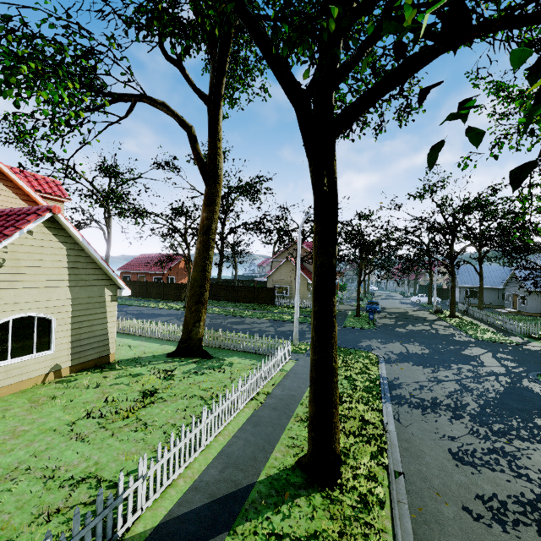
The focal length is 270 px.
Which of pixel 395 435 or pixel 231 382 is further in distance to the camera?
pixel 231 382

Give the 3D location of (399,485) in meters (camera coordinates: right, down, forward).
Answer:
(2.94, 4.91, 6.18)

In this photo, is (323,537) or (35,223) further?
(35,223)

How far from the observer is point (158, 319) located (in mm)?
24656

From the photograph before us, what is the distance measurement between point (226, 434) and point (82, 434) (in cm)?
381

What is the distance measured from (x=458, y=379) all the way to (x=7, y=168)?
76.2 feet

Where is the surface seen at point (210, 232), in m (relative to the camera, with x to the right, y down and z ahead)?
(-3.15, -1.96, 14.12)

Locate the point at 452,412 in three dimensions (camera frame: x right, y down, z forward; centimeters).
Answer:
(645, 501, 957)

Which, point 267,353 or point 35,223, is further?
point 267,353

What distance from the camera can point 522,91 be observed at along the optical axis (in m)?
15.0

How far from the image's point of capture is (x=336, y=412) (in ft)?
20.6

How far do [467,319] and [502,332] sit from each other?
22.9 ft

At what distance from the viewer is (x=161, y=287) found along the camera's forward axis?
37.7 meters

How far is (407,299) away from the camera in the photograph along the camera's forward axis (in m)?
54.2

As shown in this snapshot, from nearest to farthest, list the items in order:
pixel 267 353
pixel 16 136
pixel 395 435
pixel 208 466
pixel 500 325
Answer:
pixel 208 466 → pixel 395 435 → pixel 267 353 → pixel 500 325 → pixel 16 136

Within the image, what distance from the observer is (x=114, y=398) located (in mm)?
9211

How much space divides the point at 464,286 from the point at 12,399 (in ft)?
173

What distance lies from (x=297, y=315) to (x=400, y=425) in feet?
29.5

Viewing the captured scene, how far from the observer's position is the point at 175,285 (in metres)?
36.8

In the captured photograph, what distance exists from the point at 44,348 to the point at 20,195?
8.31 meters

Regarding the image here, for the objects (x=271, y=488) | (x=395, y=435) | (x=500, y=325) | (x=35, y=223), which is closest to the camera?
(x=271, y=488)

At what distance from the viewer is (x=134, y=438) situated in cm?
714

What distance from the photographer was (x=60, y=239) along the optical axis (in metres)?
10.5
